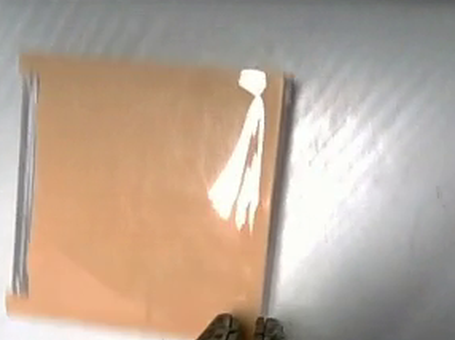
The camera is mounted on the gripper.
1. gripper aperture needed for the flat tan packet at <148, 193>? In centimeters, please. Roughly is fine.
About 7cm across.
